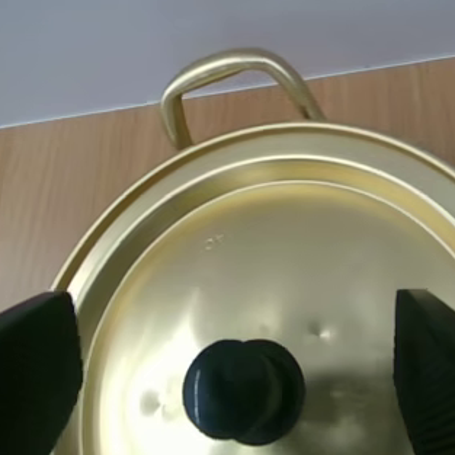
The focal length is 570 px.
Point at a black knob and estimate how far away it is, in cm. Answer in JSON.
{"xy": [243, 387], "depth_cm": 13.7}
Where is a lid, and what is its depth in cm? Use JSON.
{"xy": [281, 234], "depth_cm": 18.2}
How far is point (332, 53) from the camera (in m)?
0.27
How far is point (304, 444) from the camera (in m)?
0.15
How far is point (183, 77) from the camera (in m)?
0.19
